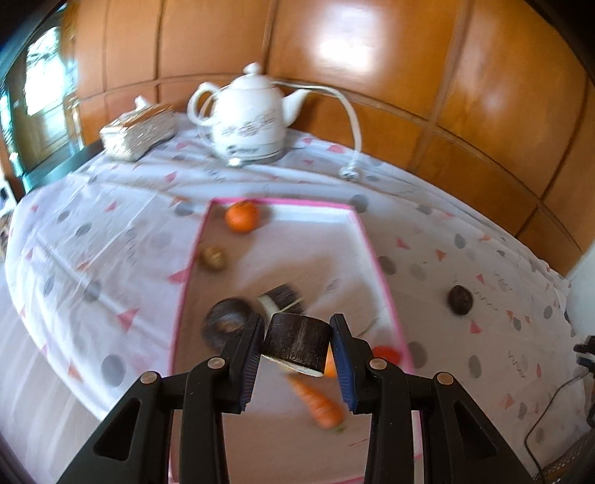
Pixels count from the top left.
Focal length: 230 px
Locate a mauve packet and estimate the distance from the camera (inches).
No mauve packet in view, so I can't say.

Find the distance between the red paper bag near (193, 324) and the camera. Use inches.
There isn't a red paper bag in this view.

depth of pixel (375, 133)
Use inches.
16.6 inches.

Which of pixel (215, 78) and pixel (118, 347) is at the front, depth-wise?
Pixel (118, 347).

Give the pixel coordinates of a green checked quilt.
I'd need a view that shows the green checked quilt, and this one doesn't.

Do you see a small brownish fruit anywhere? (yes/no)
Yes.

